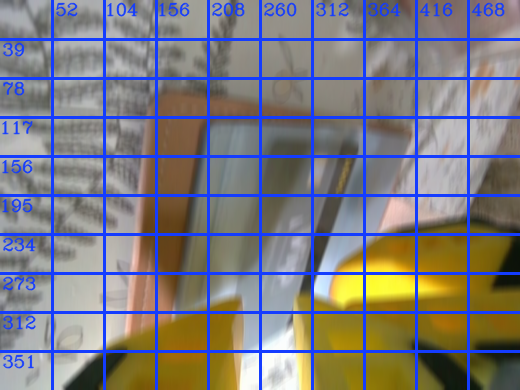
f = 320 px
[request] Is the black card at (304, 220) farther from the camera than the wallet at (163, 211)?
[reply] yes
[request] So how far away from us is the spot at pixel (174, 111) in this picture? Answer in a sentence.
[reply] As far as I can tell, the spot at pixel (174, 111) is 69 mm from the camera.
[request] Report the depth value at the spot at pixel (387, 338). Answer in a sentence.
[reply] The spot at pixel (387, 338) is at a depth of 65 mm.
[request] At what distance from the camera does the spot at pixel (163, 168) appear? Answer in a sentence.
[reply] The range from the camera to the spot at pixel (163, 168) is 71 mm.
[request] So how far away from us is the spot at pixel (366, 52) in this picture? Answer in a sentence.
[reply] The z-distance from the camera to the spot at pixel (366, 52) is 122 mm.
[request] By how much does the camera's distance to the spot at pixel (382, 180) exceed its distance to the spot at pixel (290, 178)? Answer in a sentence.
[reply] Relative to the camera, the spot at pixel (382, 180) is deeper than the spot at pixel (290, 178) by 58 mm.
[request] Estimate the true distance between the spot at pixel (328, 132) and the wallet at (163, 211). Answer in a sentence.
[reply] Measured point to point, the spot at pixel (328, 132) and the wallet at (163, 211) are 65 mm apart.
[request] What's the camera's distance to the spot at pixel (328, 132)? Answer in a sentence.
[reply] The spot at pixel (328, 132) lies at roughly 112 mm from the camera.
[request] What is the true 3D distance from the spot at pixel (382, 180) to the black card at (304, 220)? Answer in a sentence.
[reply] In the real scene, the spot at pixel (382, 180) and the black card at (304, 220) are separated by 65 mm, point to point.
